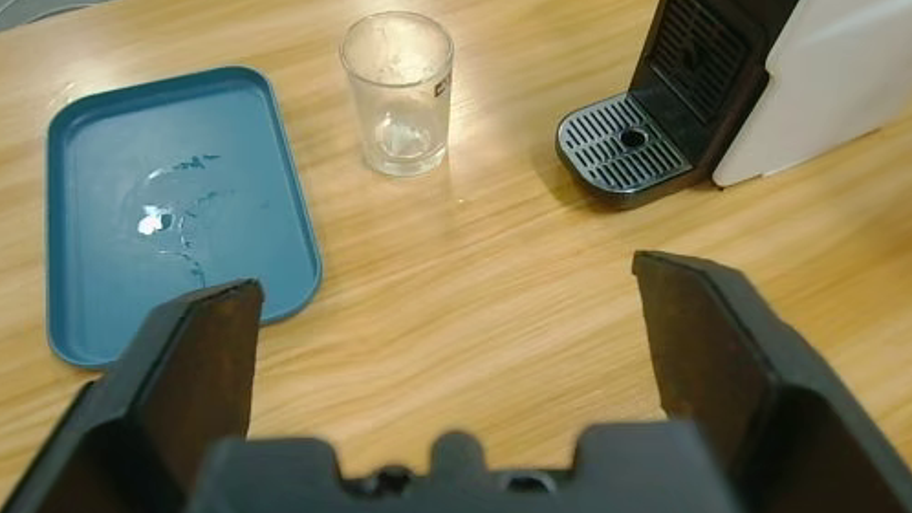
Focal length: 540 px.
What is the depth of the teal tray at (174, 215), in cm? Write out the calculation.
True size ≈ 17.5 cm
Edge pixels: (45, 245), (298, 177)
Size in the image = √((298 − 45)² + (245 − 177)²) = 262 px
Distance from the camera = focal length × true size / size in the image = 540 × 17.5 / 262 = 36.1 cm
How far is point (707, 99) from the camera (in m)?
0.345
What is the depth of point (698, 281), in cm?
9.7
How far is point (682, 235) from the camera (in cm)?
38.2
